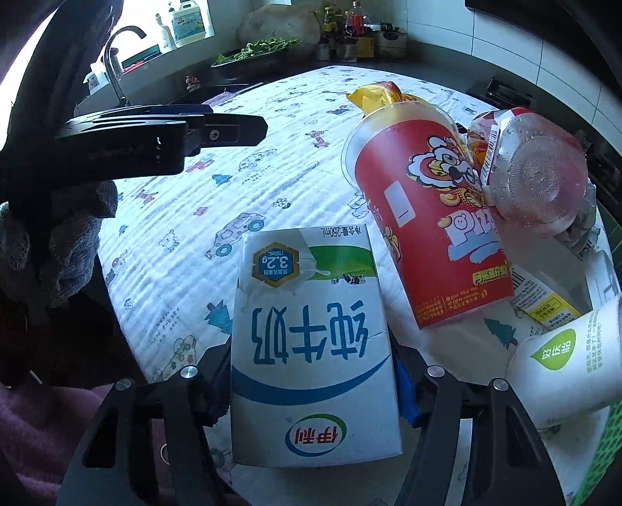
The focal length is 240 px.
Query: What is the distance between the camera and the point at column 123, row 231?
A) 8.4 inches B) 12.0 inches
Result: A
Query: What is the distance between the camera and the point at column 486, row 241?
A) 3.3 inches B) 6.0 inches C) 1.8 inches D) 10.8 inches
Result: A
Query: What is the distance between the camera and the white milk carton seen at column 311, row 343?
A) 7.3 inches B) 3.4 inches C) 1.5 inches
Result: B
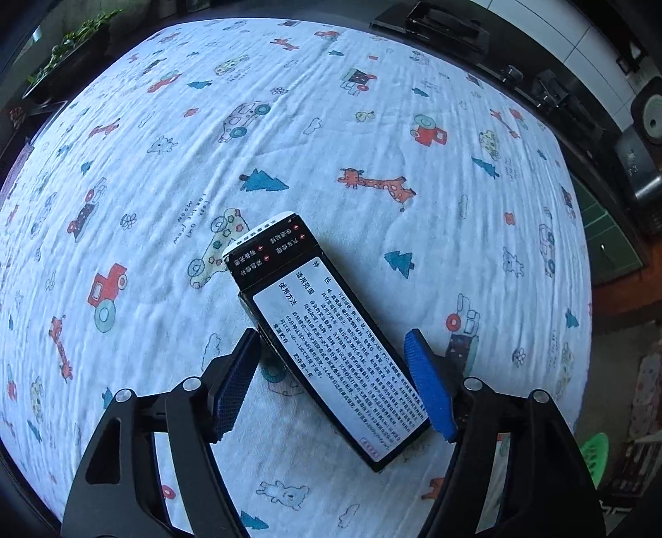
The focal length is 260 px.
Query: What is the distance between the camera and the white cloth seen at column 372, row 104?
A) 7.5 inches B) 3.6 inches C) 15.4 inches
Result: A
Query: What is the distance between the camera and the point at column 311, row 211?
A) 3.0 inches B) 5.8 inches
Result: B
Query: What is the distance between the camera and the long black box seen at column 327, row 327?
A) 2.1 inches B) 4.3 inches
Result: B
